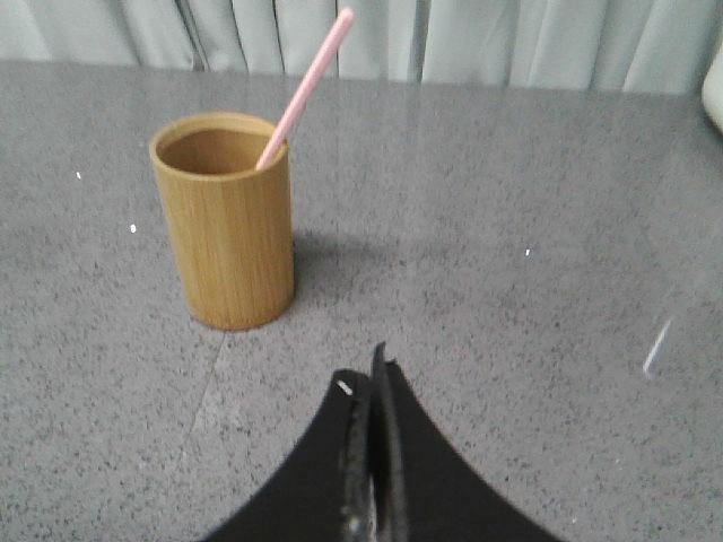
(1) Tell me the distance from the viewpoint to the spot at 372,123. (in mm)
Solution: 641 millimeters
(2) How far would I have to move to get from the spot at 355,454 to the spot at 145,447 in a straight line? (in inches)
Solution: 11.4 inches
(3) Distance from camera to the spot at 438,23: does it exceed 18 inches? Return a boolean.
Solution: true
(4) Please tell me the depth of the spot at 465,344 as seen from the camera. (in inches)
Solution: 15.5 inches
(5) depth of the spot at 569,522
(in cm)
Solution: 30.3 centimeters
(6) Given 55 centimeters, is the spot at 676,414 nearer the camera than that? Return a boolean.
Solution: true
